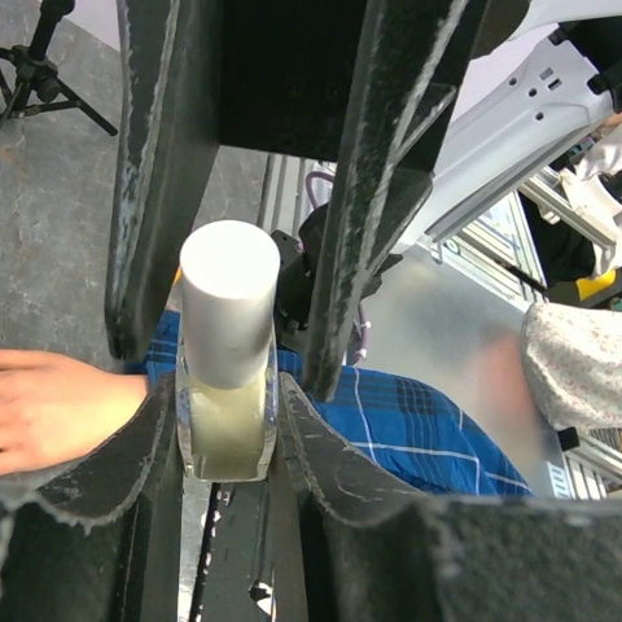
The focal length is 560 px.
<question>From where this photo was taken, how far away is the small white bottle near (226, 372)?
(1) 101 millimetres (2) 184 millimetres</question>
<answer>(1)</answer>
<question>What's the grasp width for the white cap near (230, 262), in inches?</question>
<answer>0.6 inches</answer>
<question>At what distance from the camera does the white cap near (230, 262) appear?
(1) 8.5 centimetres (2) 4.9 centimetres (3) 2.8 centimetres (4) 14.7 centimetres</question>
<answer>(1)</answer>
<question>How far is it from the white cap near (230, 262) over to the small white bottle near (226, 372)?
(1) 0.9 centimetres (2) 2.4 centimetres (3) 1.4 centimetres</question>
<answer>(2)</answer>
